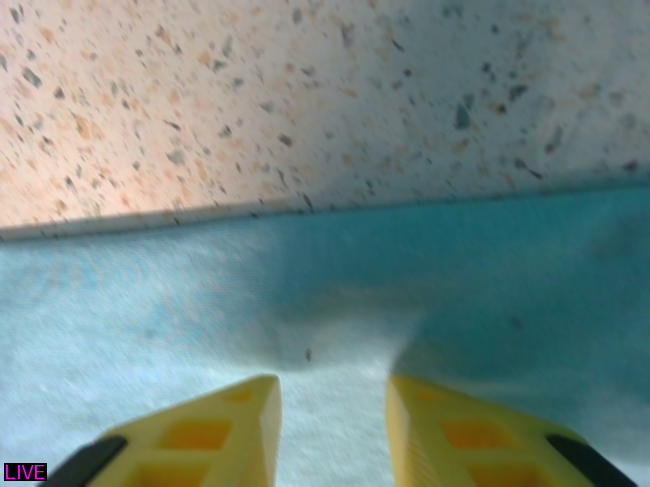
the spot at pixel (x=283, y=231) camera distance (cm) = 8.8
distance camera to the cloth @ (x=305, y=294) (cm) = 9.2
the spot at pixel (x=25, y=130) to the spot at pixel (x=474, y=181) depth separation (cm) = 2.5
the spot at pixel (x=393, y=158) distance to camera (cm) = 7.8
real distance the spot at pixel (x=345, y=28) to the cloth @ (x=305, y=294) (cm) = 5.5
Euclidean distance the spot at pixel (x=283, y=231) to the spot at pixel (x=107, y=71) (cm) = 5.3
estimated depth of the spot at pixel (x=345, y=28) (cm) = 7.0
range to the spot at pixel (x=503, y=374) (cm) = 8.7
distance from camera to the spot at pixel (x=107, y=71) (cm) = 8.7
